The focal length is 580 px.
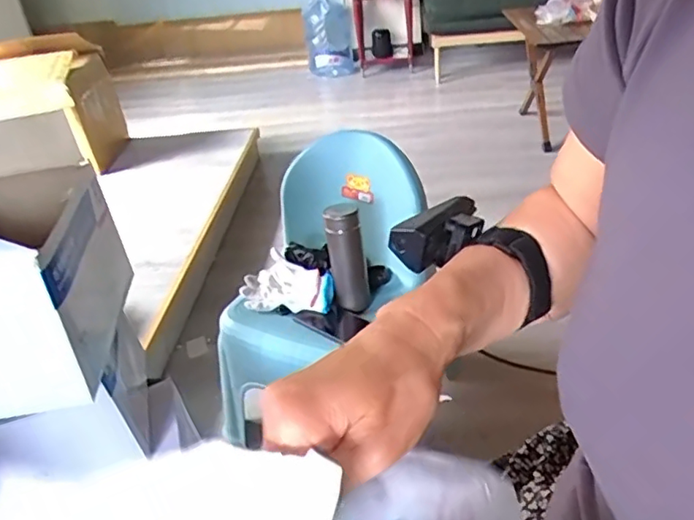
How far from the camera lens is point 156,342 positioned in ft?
4.348

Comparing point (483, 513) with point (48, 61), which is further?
point (48, 61)

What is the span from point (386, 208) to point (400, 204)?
0.114 ft

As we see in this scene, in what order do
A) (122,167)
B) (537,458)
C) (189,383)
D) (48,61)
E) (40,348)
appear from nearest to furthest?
(537,458)
(40,348)
(189,383)
(48,61)
(122,167)

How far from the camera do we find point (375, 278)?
1.099 metres

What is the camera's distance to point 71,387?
573mm

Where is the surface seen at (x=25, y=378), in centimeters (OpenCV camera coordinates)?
(-31.2, 11.5, 56.1)

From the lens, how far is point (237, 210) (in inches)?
77.80

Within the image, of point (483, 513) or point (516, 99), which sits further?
point (516, 99)

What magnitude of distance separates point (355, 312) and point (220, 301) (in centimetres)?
72.2

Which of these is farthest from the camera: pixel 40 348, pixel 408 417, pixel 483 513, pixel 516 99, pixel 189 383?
pixel 516 99

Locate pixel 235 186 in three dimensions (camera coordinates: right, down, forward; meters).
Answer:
(-0.390, -0.257, 2.026)

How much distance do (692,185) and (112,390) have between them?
628 millimetres

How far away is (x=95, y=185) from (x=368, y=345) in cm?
49.9

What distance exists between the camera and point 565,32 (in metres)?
1.965

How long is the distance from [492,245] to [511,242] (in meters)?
0.013

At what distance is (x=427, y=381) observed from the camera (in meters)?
0.284

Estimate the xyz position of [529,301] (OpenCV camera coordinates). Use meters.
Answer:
(0.113, 0.025, 0.357)

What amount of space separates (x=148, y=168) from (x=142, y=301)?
719 mm

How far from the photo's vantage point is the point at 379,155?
3.404ft

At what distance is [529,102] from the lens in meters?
2.376

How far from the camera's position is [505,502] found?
1.096 ft

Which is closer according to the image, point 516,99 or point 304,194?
point 304,194
